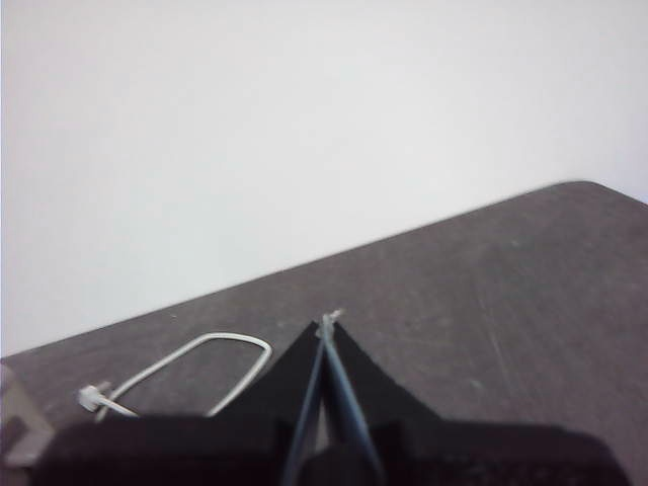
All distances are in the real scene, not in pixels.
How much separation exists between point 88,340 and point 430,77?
2.416ft

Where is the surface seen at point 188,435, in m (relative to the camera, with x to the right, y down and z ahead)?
(-0.017, 0.023, 0.055)

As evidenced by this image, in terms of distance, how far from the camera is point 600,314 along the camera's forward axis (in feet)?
1.55

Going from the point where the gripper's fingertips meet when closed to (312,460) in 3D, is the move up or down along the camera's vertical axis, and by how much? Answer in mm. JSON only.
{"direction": "down", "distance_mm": 18}

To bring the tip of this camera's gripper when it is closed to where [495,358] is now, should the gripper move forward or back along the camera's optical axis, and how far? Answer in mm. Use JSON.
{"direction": "forward", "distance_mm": 327}

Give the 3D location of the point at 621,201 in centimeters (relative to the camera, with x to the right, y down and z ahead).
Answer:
(42.8, -5.9, 68.0)

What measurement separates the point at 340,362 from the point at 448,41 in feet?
2.27

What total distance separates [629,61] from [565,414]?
23.50 inches

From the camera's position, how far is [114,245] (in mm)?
799

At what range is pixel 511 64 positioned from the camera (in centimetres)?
70.6

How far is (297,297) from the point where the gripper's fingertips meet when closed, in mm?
593

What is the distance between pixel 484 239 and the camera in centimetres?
70.4

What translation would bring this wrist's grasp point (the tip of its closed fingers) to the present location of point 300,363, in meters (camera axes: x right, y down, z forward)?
(-0.007, 0.001, -0.034)

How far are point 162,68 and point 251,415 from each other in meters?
0.73

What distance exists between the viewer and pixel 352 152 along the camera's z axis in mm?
752

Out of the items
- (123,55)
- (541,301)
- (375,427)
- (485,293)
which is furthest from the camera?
(123,55)

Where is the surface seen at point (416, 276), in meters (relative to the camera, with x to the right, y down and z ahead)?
(0.122, 0.051, 0.661)

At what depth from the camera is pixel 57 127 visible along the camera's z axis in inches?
28.14

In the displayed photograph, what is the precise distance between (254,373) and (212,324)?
0.19m

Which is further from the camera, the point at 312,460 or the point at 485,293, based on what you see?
the point at 485,293

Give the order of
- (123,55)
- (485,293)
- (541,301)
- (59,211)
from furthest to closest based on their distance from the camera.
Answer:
1. (59,211)
2. (123,55)
3. (485,293)
4. (541,301)

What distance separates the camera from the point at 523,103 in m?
0.73

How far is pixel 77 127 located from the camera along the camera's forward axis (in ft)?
2.35

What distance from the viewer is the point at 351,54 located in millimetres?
690

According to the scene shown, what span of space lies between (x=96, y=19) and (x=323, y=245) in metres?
0.48

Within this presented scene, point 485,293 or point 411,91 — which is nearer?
point 485,293

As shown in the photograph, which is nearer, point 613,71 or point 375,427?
point 375,427
